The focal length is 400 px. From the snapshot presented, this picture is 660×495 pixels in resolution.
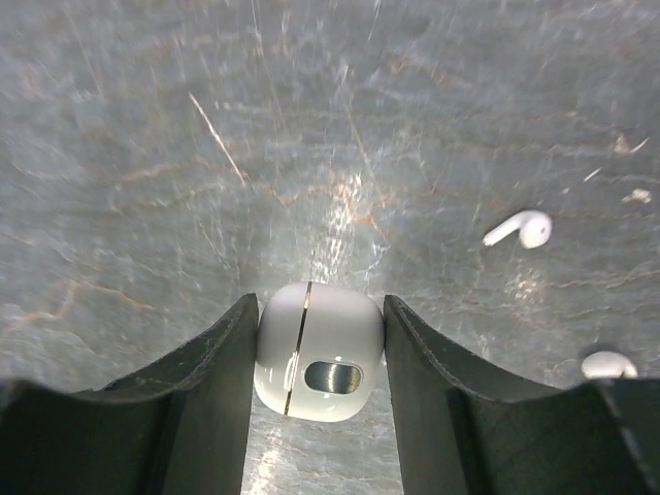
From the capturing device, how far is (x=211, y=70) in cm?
24.9

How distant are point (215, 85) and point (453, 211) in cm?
16.4

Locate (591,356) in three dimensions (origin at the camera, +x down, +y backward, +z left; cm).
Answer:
(5.4, -19.9, -13.1)

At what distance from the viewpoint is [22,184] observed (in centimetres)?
31.4

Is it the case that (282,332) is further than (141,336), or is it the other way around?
(141,336)

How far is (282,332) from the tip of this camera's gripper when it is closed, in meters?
0.020

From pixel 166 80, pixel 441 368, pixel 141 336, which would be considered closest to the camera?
pixel 441 368

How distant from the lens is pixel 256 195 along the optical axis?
0.824 ft

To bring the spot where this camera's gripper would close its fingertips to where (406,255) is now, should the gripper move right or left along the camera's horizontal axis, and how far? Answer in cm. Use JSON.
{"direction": "right", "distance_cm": 4.6}

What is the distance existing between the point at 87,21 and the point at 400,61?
220 mm

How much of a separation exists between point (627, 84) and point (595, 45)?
0.023m

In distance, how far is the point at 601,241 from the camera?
0.196 metres

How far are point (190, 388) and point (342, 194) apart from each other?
0.176 m

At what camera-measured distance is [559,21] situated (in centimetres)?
18.9

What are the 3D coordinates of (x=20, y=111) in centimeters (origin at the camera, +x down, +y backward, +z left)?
(-10.4, -30.5, 23.5)

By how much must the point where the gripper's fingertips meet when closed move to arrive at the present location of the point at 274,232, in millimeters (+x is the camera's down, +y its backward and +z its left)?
(-30, -102, 31)

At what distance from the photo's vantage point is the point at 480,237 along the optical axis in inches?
8.40

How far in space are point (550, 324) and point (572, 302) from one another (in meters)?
0.016

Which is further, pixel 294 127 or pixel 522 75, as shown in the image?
pixel 294 127

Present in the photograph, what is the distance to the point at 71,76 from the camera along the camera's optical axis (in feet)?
0.933

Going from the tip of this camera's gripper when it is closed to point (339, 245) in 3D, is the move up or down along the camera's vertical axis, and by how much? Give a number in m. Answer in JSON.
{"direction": "up", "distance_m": 0.022}

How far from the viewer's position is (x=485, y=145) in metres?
0.206

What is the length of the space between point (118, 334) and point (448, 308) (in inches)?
9.53

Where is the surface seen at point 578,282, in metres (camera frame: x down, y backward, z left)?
(0.017, -0.202, -0.126)

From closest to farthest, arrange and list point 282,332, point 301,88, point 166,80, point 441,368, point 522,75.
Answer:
point 441,368, point 282,332, point 522,75, point 301,88, point 166,80

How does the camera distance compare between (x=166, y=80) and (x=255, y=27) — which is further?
(x=166, y=80)

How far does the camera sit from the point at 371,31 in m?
0.216
